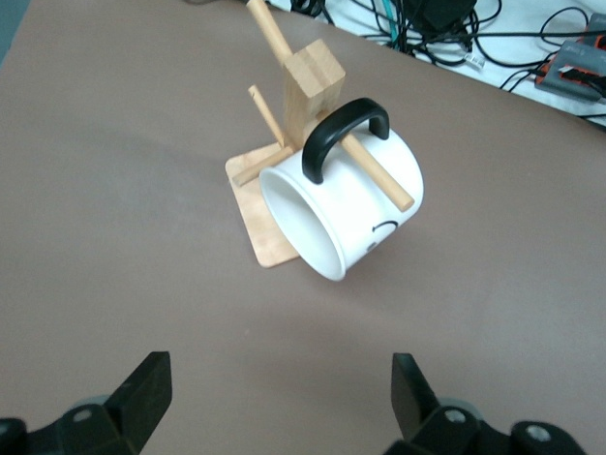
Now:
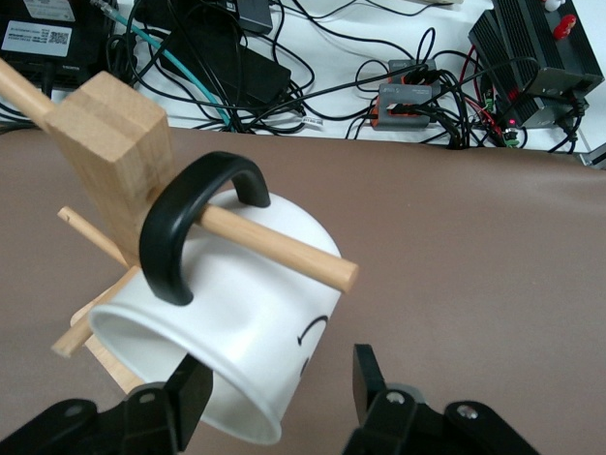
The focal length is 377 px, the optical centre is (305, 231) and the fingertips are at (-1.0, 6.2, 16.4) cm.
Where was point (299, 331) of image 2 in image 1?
[375, 224]
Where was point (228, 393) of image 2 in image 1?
[324, 242]
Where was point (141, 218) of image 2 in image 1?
[309, 126]
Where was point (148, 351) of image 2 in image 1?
[282, 204]
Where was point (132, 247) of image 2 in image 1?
[294, 137]
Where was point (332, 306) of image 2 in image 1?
[400, 219]
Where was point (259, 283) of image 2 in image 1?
[360, 187]
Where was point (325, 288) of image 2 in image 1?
[394, 205]
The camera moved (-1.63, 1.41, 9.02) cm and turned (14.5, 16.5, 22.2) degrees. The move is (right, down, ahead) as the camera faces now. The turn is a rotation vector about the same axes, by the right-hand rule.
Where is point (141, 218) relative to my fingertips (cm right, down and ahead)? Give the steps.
Match in image 1: (309, 126)
Lens distortion: small
With the camera's turn undone = (309, 126) rotated by (-14.5, -16.5, -22.2) degrees = (179, 247)
Shift in x = 179 - 141 = 38 px
Pixels from centre = 179 - 305 = -126 px
Depth = (focal length · move right - pixels from centre · move ahead) / shift = (377 · (-1.63) - (-126) · 9.02) / 38 = (-614.51 - (-1136.52)) / 38 = 522.01 / 38 = 13.7 cm
Right of the camera = (x - centre x) · depth / focal length = (141 - 305) · 13.7 / 377 = -6.0 cm
Down from the camera = (y - centre y) · depth / focal length = (218 - 231) · 13.7 / 377 = -0.5 cm
Offset = (right, down, depth) - fingertips = (-6.0, -0.5, 13.7) - (-1.0, 6.2, 16.4) = (-5.0, -6.7, -2.7) cm
Would the fingertips close on that exact spot? no
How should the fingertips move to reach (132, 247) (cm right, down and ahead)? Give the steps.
Match in image 1: (294, 137)
Lens distortion: small
With the camera's turn undone = (294, 137) rotated by (-14.5, -16.5, -22.2) degrees = (167, 263)
Shift in x = 167 - 132 = 35 px
Pixels from centre = 167 - 305 = -138 px
Depth = (focal length · move right - pixels from centre · move ahead) / shift = (377 · (-1.63) - (-138) · 9.02) / 35 = (-614.51 - (-1244.76)) / 35 = 630.25 / 35 = 18.0 cm
Right of the camera = (x - centre x) · depth / focal length = (132 - 305) · 18.0 / 377 = -8.3 cm
Down from the camera = (y - centre y) · depth / focal length = (247 - 231) · 18.0 / 377 = 0.8 cm
Offset = (right, down, depth) - fingertips = (-8.3, 0.8, 18.0) - (-1.0, 6.2, 16.4) = (-7.3, -5.4, 1.6) cm
Would the fingertips close on that exact spot? no
